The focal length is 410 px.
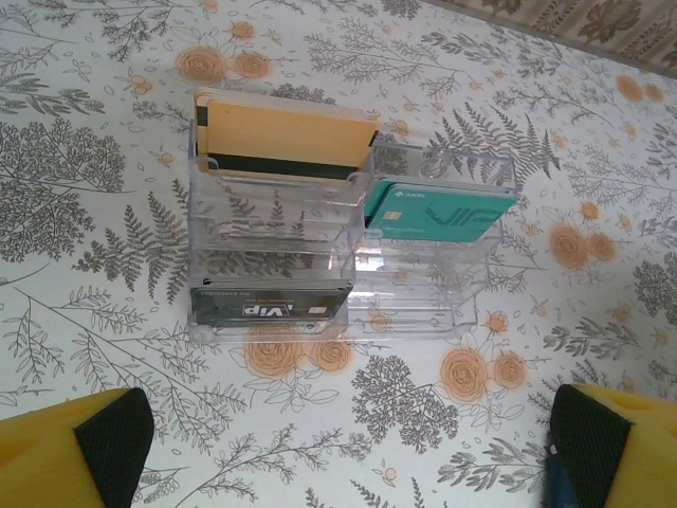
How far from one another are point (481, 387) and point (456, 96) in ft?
0.916

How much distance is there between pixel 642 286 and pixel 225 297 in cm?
39.5

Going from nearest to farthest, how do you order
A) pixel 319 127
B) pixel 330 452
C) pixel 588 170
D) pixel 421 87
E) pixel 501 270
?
pixel 319 127, pixel 330 452, pixel 501 270, pixel 421 87, pixel 588 170

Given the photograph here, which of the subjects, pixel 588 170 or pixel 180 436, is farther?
pixel 588 170

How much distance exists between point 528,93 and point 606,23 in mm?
180

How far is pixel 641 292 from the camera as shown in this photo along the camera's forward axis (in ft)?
1.297

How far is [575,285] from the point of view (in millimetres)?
375

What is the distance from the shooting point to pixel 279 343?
0.932 ft

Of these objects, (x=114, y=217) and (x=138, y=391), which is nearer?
(x=138, y=391)

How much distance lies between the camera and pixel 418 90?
0.401m

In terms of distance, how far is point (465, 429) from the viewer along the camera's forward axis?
0.300 metres

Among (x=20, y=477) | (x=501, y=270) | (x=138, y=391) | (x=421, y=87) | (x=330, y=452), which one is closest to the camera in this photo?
(x=20, y=477)

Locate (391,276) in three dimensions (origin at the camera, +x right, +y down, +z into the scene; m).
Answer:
(0.039, 0.017, 0.325)

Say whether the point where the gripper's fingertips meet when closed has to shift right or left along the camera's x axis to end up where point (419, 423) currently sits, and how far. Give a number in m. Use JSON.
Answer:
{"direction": "right", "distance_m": 0.053}

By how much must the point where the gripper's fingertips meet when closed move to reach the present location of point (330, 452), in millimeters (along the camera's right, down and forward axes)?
(-9, 96, 176)

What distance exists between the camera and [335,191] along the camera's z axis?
253 millimetres

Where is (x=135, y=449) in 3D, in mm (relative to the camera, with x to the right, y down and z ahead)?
(-45, 43, 90)

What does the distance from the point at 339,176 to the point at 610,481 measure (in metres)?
0.202

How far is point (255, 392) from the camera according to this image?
0.883 feet

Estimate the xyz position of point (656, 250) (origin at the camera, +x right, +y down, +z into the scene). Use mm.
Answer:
(325, -5, 421)

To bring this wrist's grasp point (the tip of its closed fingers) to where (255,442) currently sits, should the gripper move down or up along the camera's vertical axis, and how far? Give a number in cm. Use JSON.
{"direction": "down", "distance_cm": 8.5}

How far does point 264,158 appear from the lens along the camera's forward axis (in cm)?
22.8

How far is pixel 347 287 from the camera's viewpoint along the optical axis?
0.253 meters

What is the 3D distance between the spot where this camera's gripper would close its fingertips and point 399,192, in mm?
163

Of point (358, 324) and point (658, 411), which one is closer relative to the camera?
point (658, 411)

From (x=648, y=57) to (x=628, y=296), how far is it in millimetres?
372

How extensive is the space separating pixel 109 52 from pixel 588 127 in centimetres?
47.9
